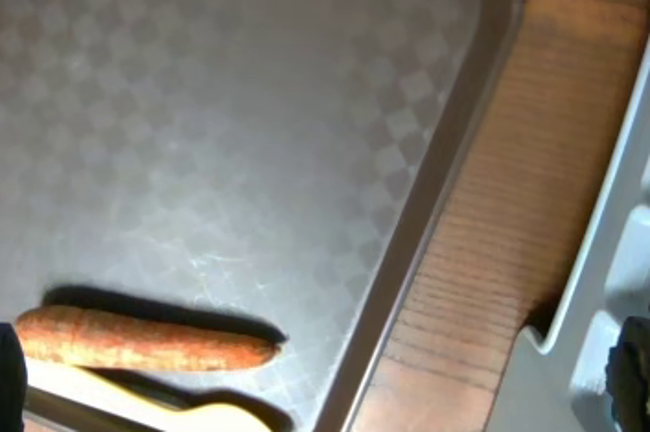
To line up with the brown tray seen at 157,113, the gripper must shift left.
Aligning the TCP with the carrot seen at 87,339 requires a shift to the left.
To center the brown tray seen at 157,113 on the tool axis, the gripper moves 7.1 centimetres left and 2.7 centimetres down.
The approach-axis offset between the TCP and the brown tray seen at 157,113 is 19.0 centimetres.
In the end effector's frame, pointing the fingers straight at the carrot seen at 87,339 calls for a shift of 10.3 centimetres left and 12.2 centimetres down.
